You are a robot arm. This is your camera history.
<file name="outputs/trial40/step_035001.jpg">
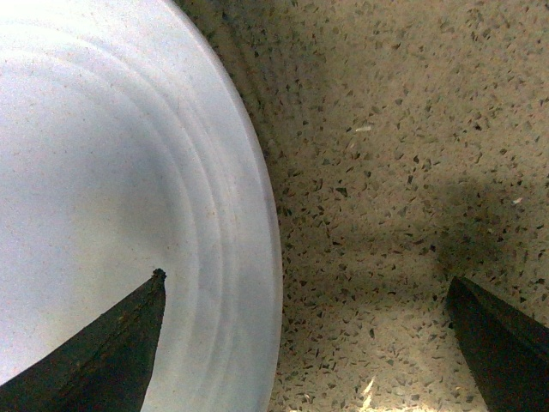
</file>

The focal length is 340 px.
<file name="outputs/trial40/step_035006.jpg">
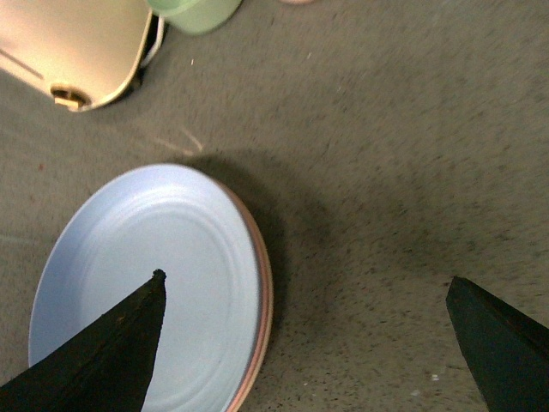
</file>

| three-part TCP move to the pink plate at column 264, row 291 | left 15 mm, down 91 mm, forward 94 mm |
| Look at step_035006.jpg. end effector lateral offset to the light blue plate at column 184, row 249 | left 83 mm |
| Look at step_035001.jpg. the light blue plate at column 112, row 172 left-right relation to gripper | left |
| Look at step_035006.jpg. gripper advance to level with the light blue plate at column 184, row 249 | 153 mm |
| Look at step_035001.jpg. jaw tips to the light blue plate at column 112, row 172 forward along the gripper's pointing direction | 29 mm |
